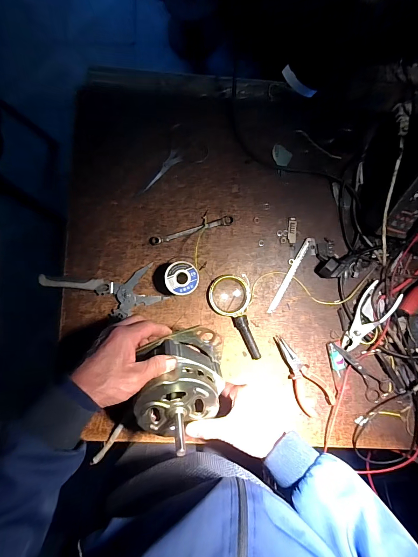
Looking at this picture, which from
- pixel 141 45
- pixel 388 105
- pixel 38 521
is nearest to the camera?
pixel 38 521

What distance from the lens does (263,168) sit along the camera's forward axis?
524 millimetres

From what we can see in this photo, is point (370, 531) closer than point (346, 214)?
Yes

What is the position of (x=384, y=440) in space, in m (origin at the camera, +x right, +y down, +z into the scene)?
(0.310, 0.286, 0.530)

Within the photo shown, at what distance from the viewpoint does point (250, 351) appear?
0.508 metres

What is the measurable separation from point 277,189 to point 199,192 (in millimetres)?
136

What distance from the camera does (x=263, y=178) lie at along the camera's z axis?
52.4cm

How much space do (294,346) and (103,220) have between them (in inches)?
15.34

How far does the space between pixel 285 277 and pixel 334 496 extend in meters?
0.308

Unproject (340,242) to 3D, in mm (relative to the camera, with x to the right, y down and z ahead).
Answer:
(233, -64, 534)

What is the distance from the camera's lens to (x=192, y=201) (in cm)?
51.5

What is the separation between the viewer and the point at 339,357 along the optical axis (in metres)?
0.512

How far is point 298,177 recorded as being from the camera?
1.727ft

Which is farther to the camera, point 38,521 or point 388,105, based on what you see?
point 388,105

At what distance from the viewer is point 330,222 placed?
21.09 inches

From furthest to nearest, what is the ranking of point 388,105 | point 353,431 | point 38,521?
point 353,431 > point 388,105 > point 38,521

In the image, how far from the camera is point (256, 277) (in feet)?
1.701

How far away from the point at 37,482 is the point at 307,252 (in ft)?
1.544

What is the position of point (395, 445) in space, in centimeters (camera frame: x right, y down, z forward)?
(32.9, 29.5, 53.1)

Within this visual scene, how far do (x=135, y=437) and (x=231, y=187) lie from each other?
1.489 feet

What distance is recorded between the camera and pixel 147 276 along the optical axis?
1.665 feet

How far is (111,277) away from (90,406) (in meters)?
0.232

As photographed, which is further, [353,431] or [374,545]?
[353,431]
